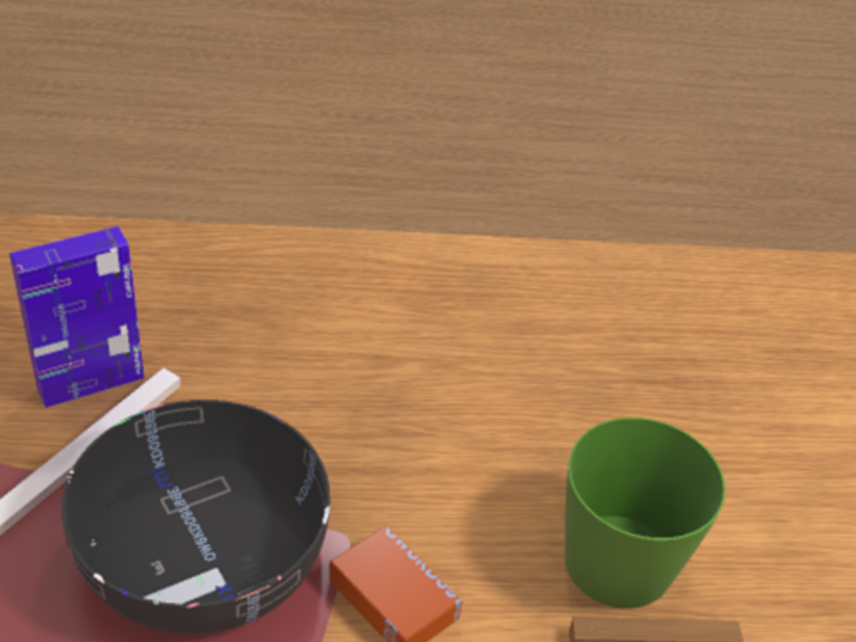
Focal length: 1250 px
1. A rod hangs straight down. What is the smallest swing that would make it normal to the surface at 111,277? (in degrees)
90 degrees
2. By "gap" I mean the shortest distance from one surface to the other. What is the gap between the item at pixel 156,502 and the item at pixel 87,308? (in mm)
55 millimetres
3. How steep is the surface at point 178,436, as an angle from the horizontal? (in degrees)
75 degrees
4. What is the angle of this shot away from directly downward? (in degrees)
47 degrees
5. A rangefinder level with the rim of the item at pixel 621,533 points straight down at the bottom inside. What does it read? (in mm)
65 millimetres
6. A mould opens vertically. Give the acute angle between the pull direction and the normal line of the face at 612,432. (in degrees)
84 degrees
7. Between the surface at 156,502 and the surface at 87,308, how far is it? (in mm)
104 millimetres
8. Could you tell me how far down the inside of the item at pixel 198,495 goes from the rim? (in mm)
35 millimetres
